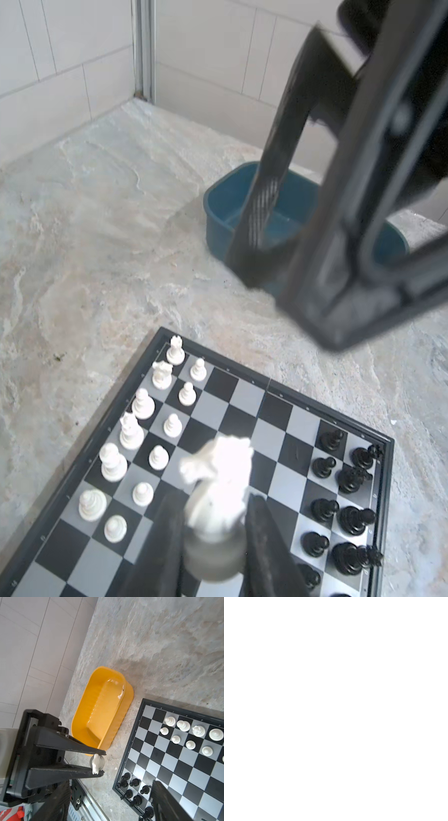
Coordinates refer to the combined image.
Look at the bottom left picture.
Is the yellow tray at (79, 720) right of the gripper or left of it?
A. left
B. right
A. left
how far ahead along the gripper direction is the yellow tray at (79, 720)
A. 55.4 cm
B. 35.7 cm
B. 35.7 cm
